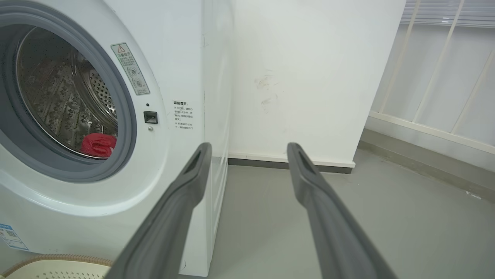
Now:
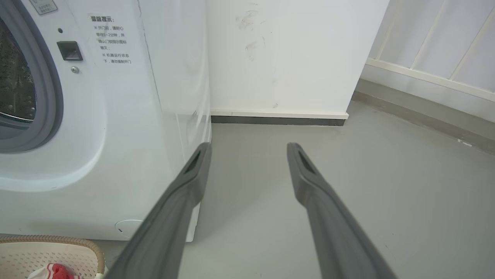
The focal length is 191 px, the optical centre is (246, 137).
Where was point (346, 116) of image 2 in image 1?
[353, 165]
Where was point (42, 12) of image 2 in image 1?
[138, 93]
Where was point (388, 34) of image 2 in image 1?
[389, 91]
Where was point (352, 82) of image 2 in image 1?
[356, 132]
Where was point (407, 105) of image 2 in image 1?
[413, 156]
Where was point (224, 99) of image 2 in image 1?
[240, 144]
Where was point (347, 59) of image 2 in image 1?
[350, 115]
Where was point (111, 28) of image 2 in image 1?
[185, 108]
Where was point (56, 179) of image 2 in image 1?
[107, 207]
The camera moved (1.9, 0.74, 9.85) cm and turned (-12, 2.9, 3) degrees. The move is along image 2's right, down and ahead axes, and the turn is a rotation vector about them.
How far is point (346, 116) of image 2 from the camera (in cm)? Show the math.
Match in image 1: (353, 165)
Lens distortion: small
Corrected for the turn = (353, 165) rotated by (12, -2.9, -3) degrees = (340, 119)
Disparity in x = 340 - 346 = -6 px, too small to triangulate
Depth by eye ~ 96.4 cm
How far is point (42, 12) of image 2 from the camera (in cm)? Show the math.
Match in image 1: (138, 93)
Lens distortion: too large to triangulate
Depth by eye ~ 19.2 cm
